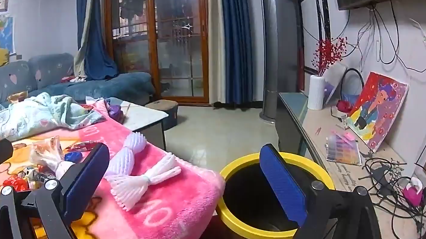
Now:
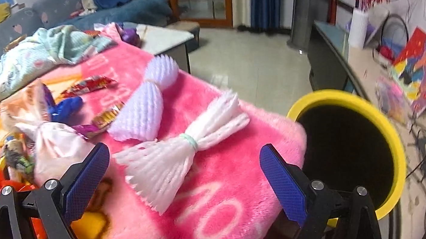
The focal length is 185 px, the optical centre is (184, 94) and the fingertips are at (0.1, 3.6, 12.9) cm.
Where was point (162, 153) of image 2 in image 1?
[130, 180]
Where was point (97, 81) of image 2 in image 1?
[93, 144]
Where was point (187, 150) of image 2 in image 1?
[144, 181]
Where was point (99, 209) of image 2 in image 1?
[92, 210]
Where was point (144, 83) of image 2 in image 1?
[123, 148]
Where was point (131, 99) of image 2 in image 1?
[114, 157]
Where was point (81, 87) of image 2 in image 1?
[81, 146]
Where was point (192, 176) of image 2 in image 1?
[146, 197]
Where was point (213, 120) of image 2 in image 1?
[159, 168]
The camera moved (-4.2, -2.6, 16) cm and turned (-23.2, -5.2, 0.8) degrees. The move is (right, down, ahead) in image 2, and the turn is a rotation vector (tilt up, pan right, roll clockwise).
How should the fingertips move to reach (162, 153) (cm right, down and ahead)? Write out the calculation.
Match in image 1: (130, 180)
Lens distortion: too large to triangulate
Depth ≈ 14.6 cm
Right of the camera ≈ -1.8 cm
Down from the camera ≈ 4.9 cm
From the fingertips = (right, down, depth) - fingertips = (-1.8, 4.9, 14.6) - (0.1, 3.6, 12.9) = (-1.9, 1.3, 1.7) cm
Would the fingertips close on that exact spot? maybe
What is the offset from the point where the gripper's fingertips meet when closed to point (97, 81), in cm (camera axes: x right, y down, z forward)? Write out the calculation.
Match in image 1: (93, 144)
Lens distortion: too large to triangulate
Depth ≈ 29.5 cm
Right of the camera ≈ -15.1 cm
Down from the camera ≈ -2.3 cm
From the fingertips = (right, down, depth) - fingertips = (-15.1, -2.3, 29.5) - (0.1, 3.6, 12.9) = (-15.2, -5.9, 16.6) cm
Would the fingertips close on that exact spot? no
